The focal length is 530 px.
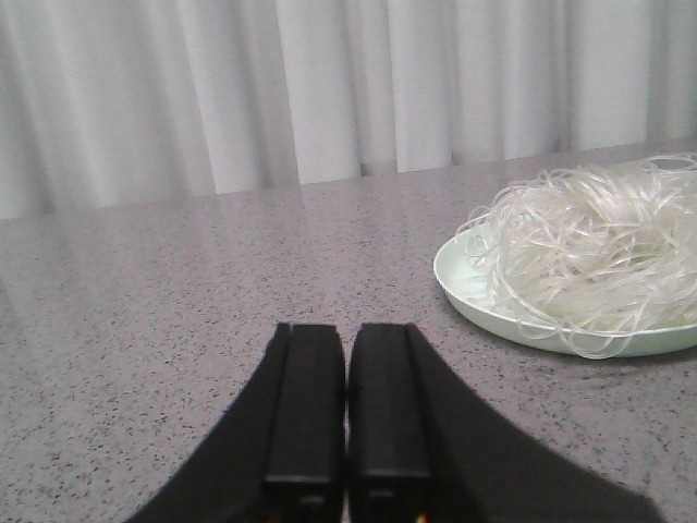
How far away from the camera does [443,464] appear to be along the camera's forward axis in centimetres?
7.2

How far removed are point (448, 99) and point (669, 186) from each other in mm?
427

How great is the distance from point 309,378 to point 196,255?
0.431m

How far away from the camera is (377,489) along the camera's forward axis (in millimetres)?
74

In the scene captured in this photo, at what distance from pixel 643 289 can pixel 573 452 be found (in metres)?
0.090

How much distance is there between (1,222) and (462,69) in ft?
2.128

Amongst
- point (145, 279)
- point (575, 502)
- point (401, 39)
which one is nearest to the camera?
point (575, 502)

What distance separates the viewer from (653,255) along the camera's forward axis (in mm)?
271

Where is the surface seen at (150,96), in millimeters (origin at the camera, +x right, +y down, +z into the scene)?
(-260, -184, 704)

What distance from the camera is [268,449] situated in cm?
7.5

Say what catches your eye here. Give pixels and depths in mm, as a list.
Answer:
- vermicelli [594, 245]: 288 mm

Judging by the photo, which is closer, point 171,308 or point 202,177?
point 171,308

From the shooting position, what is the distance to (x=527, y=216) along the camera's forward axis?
1.040 feet

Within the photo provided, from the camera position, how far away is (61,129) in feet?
2.330

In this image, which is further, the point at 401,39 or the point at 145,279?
the point at 401,39

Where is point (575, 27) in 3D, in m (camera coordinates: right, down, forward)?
(0.284, -0.263, 0.677)

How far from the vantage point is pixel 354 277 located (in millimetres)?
406

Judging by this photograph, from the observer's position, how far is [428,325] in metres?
0.325
